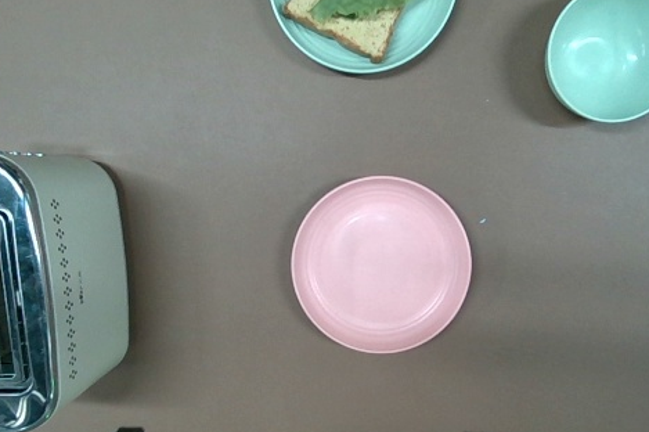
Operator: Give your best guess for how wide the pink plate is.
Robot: 200 mm
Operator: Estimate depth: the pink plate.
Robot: 613 mm
